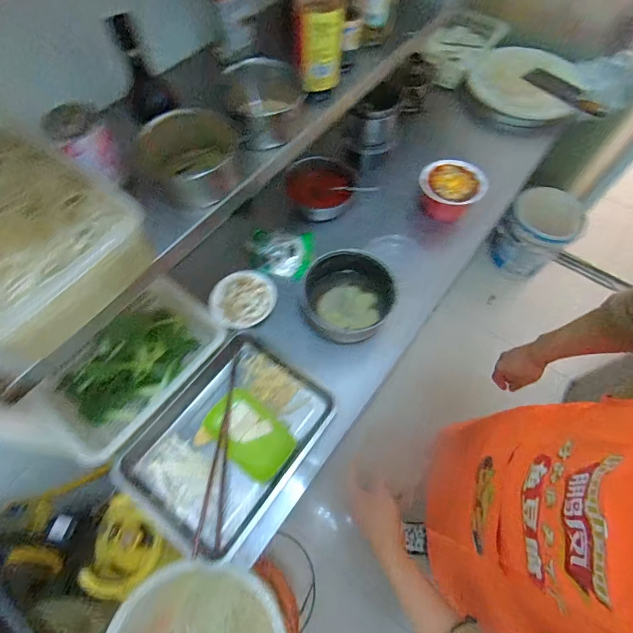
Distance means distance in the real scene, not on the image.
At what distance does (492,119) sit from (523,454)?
1.07 m

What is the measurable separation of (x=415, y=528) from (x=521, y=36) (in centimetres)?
174.6

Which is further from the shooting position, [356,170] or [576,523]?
[356,170]

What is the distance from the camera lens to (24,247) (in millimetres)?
418

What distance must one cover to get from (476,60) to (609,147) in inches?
26.49

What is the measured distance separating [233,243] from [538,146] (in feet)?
3.45

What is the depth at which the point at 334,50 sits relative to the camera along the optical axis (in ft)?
1.88

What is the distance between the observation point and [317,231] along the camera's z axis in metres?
0.97

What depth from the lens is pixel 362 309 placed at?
86.3 cm

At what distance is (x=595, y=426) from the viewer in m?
0.39

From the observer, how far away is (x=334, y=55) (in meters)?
0.58

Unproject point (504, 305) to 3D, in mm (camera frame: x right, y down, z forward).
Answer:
(905, -54, 1764)

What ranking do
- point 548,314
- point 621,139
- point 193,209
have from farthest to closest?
1. point 548,314
2. point 621,139
3. point 193,209

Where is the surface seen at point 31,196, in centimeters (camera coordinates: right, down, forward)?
(-34.2, -14.5, 44.0)

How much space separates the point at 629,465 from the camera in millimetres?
295

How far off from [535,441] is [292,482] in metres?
0.43

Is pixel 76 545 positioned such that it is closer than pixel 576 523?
No

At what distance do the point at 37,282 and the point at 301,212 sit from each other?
0.67 meters

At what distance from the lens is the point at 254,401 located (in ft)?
2.53

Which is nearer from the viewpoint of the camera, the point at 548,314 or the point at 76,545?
the point at 76,545

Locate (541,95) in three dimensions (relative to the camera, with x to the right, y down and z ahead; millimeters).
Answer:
(728, -714, 1181)

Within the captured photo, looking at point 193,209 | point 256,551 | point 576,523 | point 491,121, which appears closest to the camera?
point 576,523

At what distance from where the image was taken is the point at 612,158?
148.2 centimetres
